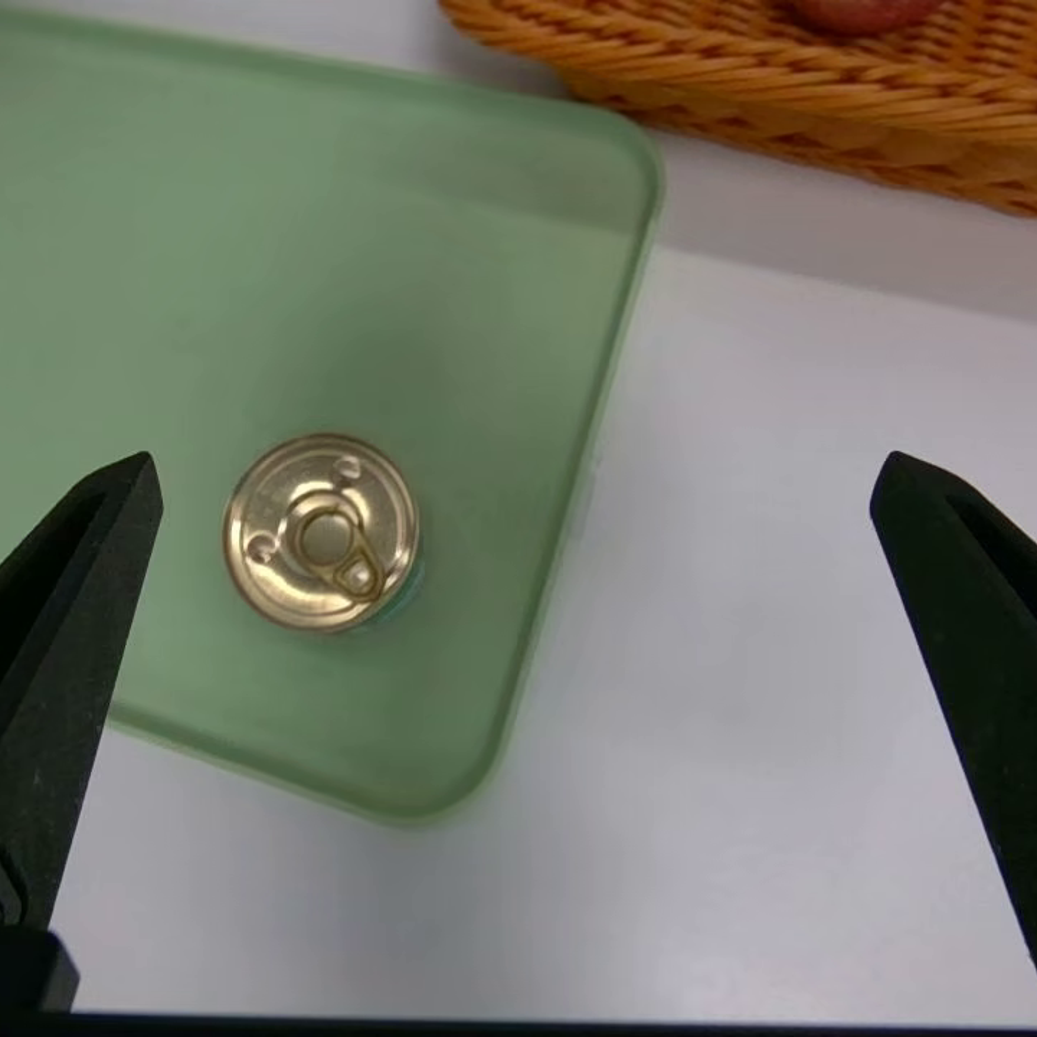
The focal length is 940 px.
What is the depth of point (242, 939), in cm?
31.6
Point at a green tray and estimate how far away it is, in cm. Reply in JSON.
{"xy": [101, 242], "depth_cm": 38.1}
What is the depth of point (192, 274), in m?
0.37
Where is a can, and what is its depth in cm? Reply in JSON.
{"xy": [319, 530], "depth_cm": 30.6}
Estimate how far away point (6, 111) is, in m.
0.40
